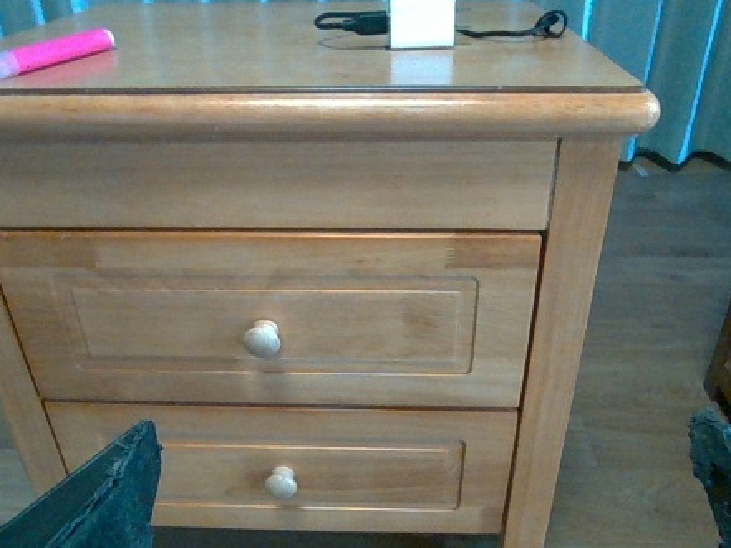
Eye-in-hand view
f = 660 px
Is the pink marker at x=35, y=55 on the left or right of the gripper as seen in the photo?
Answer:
Left
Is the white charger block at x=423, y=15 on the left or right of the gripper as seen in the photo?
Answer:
Right
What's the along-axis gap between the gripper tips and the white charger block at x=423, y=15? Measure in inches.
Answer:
~16.5 inches
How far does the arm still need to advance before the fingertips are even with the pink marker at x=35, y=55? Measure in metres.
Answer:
~0.372 metres
